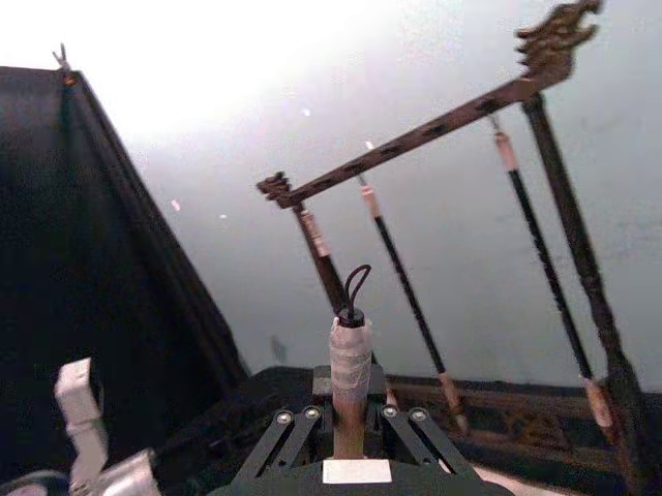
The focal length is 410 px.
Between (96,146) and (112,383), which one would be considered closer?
(112,383)

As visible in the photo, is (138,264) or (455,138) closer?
(455,138)

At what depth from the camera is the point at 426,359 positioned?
2.071 feet

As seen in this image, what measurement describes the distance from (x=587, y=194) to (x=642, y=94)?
0.314 ft

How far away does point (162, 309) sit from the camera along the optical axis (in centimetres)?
103.2

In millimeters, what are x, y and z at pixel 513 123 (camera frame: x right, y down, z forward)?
(188, -127, 412)

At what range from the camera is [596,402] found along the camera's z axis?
0.923ft

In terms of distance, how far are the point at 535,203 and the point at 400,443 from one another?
381 mm

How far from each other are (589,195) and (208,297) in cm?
90.9

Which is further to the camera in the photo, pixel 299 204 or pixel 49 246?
pixel 49 246

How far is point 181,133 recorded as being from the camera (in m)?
0.846

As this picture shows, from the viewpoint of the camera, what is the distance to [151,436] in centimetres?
95.2

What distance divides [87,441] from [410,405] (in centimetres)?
31.4

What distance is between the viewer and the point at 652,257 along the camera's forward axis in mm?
379

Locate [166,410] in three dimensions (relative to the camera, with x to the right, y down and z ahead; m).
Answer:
(-0.395, 0.395, 0.984)

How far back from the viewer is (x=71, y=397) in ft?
1.116

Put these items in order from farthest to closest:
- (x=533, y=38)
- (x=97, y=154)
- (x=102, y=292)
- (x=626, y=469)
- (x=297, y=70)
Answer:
(x=97, y=154) → (x=102, y=292) → (x=297, y=70) → (x=626, y=469) → (x=533, y=38)

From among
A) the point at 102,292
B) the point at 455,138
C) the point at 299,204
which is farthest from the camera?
the point at 102,292

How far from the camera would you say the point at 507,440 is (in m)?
0.363

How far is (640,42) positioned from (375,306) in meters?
0.460

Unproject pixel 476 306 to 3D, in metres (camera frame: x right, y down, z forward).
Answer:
(0.194, 0.076, 0.534)

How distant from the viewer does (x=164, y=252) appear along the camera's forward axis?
1046 millimetres

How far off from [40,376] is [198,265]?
1.328 feet
